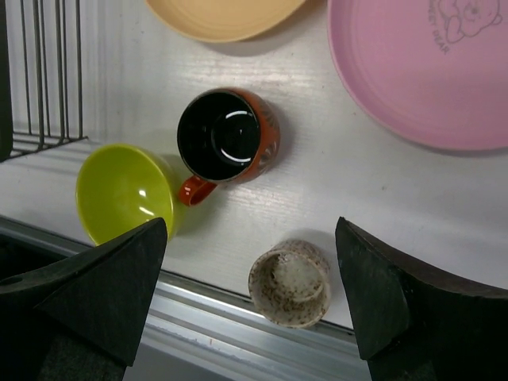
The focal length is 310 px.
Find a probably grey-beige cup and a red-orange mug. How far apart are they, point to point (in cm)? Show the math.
Probably grey-beige cup: at (290, 289), depth ≈ 30.2 cm
Red-orange mug: at (228, 127), depth ≈ 28.9 cm
Offset across the image ≈ 16.5 cm
Depth offset = 30.2 − 28.9 = 1.3 cm
Total distance = √(offset across the image² + depth offset²) = √(16.5² + 1.3²) = 16.6 cm
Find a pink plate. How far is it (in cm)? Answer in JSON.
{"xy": [422, 63], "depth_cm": 23.9}
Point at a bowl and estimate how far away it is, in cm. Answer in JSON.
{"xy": [128, 186], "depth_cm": 32.2}
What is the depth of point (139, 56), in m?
0.322
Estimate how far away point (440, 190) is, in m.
0.253
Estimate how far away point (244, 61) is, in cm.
28.8
